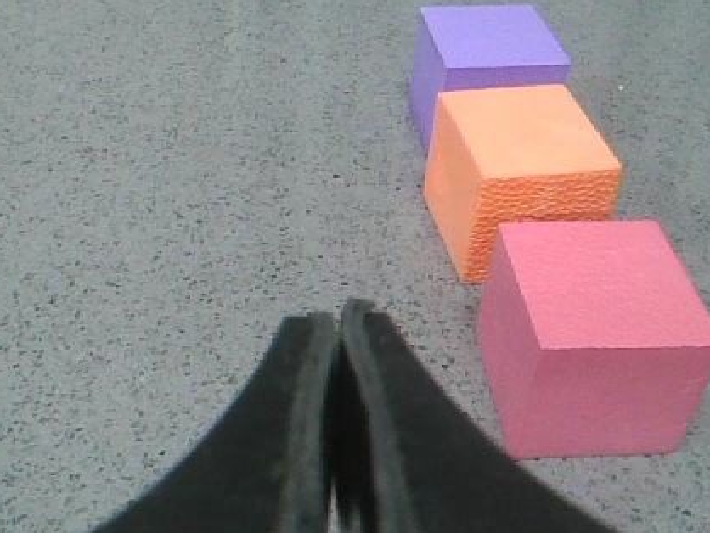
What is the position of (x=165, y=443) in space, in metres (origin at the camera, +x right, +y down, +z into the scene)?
(-0.066, 0.061, 0.298)

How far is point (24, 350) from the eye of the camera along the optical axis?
12.73 inches

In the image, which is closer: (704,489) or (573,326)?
(573,326)

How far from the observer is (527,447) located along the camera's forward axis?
29.9 centimetres

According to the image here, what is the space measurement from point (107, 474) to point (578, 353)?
0.160m

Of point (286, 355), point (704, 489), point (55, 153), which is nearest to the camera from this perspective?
point (286, 355)

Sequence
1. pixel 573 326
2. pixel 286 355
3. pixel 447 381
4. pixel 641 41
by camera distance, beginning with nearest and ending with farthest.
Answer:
pixel 286 355 → pixel 573 326 → pixel 447 381 → pixel 641 41

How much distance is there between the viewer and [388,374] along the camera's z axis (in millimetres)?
100

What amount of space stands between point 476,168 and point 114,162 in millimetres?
186

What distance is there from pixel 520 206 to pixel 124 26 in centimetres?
29.9

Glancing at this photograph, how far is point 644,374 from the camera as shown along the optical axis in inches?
10.80

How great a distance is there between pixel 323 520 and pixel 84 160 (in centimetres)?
35.5

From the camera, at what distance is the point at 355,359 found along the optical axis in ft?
0.343

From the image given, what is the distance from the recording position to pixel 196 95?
1.493 feet

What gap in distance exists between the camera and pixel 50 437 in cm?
29.8

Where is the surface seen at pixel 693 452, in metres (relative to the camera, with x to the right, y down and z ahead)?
(0.120, 0.065, 0.309)

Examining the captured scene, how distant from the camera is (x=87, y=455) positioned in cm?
29.3

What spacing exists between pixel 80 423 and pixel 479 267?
0.169 meters

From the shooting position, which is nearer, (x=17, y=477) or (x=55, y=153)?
(x=17, y=477)

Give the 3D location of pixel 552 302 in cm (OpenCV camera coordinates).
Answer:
(6.4, 1.2, 27.6)

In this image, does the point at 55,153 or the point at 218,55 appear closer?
the point at 55,153

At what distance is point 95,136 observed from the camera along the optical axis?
423 mm

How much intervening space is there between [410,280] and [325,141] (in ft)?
0.348
